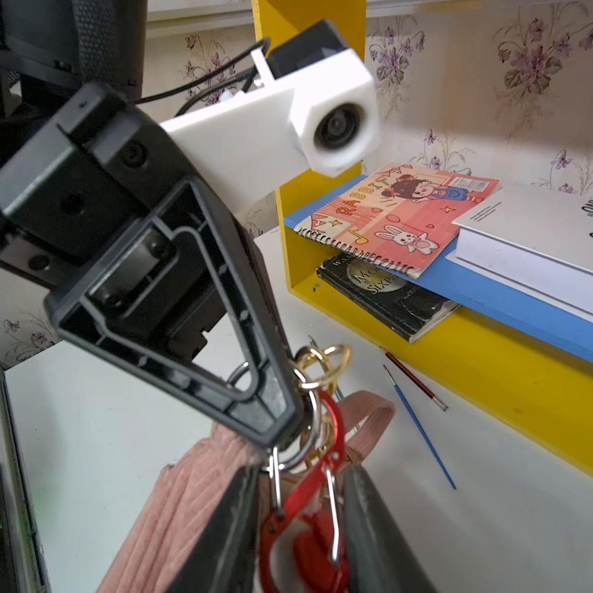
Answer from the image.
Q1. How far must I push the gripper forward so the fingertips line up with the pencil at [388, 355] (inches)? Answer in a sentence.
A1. The pencil at [388, 355] lies ahead of the gripper tips, along the gripper axis, by 13.0 in.

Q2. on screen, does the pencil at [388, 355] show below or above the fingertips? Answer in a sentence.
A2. In the camera image, the pencil at [388, 355] is above the fingertips.

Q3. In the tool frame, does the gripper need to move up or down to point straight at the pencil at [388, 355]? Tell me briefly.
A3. The gripper should go down.

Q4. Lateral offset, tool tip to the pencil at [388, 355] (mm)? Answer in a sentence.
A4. For the fingers to line up with the pencil at [388, 355], the hand should shift 132 mm right.

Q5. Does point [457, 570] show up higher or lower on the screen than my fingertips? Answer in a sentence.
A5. Point [457, 570] is lower in the frame.

